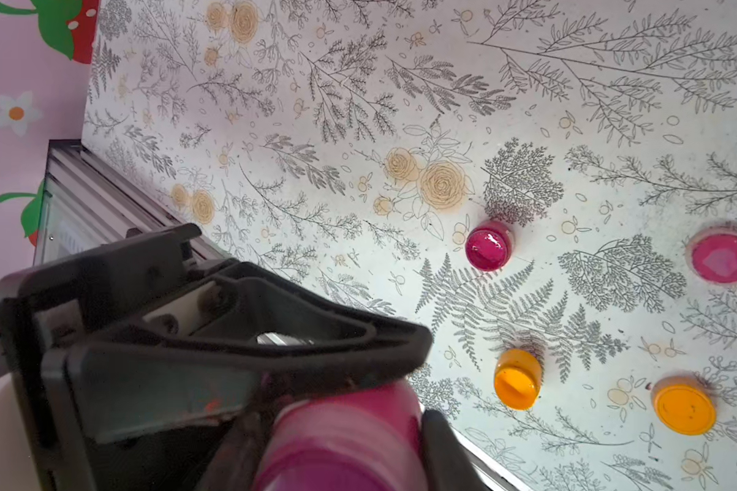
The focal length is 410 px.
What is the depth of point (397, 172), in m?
0.370
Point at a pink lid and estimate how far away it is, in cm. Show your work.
Pixel: (721, 250)
Opposite edges: (723, 231), (723, 283)
Size in the image = 283 - 231 = 52 px
True size ≈ 3.1 cm
Depth = focal length × true size / size in the image = 410 × 3.1 / 52 = 24.4 cm
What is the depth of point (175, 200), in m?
0.525
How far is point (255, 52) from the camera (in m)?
0.432
